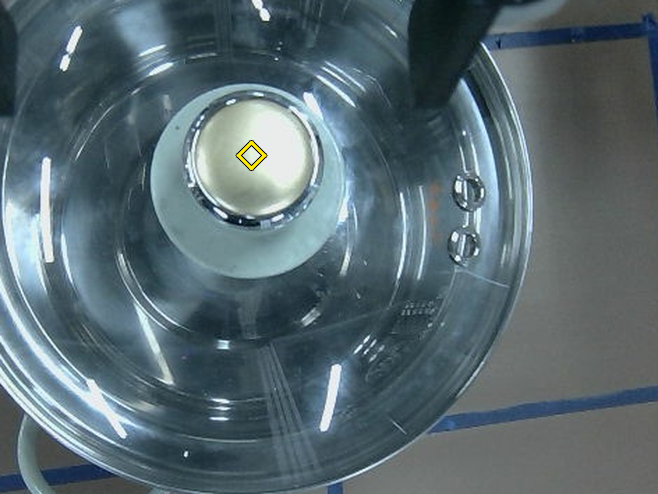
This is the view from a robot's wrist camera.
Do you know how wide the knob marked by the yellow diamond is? About 6.6 cm.
